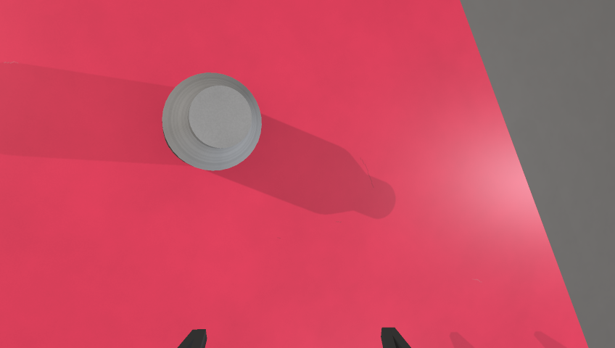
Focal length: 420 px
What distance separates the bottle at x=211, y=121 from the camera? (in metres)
0.202 metres

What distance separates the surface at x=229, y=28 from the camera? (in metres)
0.311 metres

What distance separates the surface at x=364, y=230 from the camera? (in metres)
0.354 metres

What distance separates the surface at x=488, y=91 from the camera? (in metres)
0.387 metres

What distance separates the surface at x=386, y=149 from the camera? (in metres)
0.357 metres

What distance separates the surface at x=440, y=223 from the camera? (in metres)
0.377 metres

